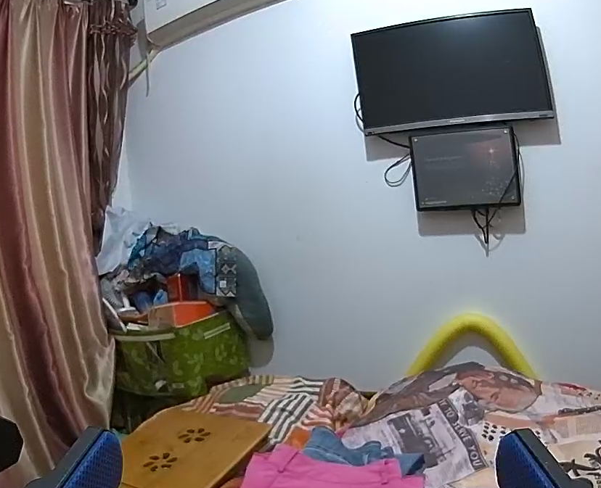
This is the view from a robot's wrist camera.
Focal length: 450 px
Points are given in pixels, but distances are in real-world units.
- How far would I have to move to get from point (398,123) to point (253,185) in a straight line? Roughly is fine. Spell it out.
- seventy centimetres
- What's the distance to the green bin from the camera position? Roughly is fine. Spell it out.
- one hundred sixty-seven centimetres
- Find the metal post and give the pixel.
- not in frame
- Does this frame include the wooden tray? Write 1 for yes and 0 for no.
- 1
